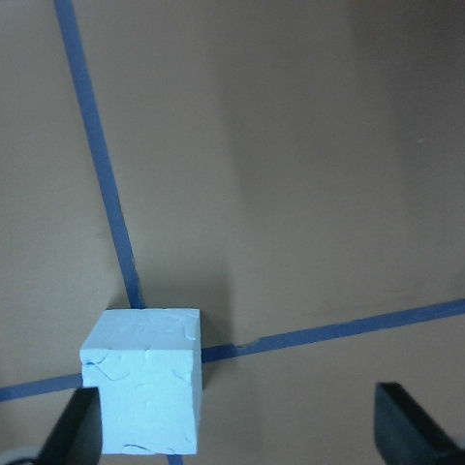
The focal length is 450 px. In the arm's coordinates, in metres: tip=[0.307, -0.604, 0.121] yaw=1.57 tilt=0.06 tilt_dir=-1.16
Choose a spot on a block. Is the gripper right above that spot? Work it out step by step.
Block: at (139, 356)
Where the gripper would land: (231, 298)
Gap right in the picture ≈ -0.047 m
Gap up in the picture ≈ -0.012 m
Picture right, in the arm's axes = (cos(yaw), sin(yaw)) = (cos(1.57), sin(1.57)) = (0.001, 1.000)
Picture up, in the arm's axes = (-sin(yaw), cos(yaw)) = (-1.000, 0.001)
Move = gap right * picture right + gap up * picture up = -0.047 * (0.001, 1.000) + (-0.012) * (-1.000, 0.001) = (0.012, -0.047) m
Target = tip + move = (0.307, -0.604) + (0.012, -0.047) = (0.319, -0.651) m
Length of the move = sqrt(0.012^2 + (-0.047)^2) = 0.049 m
Lined up (within 0.02 m)? 0.049 >= 0.02, so no
